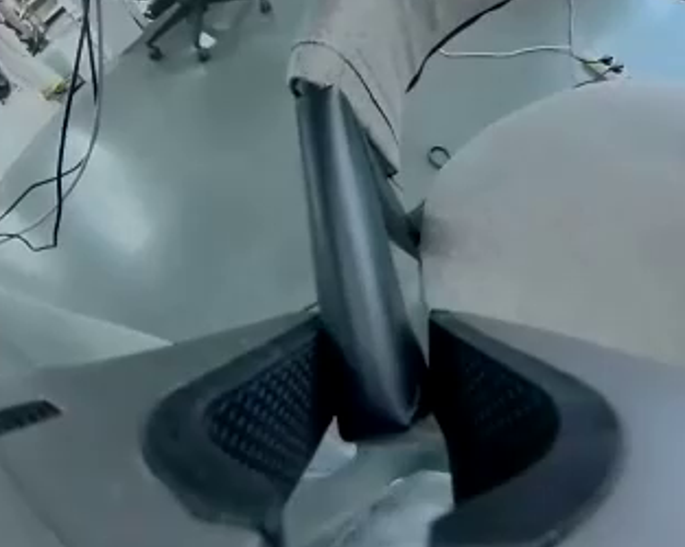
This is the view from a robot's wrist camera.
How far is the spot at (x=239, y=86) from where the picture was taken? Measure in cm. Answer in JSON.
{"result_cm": 111.5}

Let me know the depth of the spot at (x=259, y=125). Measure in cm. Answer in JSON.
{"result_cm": 104.9}

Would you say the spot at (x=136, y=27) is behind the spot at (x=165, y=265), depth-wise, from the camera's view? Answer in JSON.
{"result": true}

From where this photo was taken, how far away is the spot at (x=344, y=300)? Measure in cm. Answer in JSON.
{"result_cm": 10.9}

